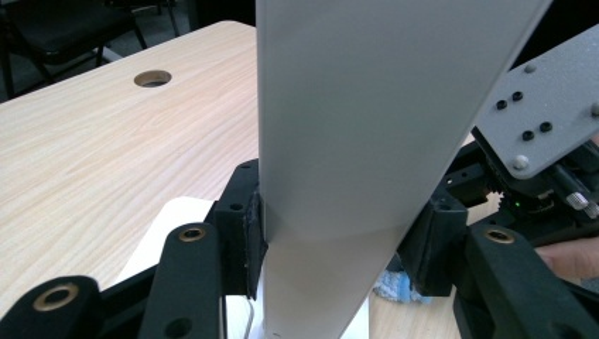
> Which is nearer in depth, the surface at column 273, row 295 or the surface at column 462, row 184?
surface at column 273, row 295
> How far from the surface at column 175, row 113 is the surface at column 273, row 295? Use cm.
30.5
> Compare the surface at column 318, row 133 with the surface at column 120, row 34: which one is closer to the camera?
surface at column 318, row 133
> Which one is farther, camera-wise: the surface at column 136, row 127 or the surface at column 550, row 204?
surface at column 136, row 127
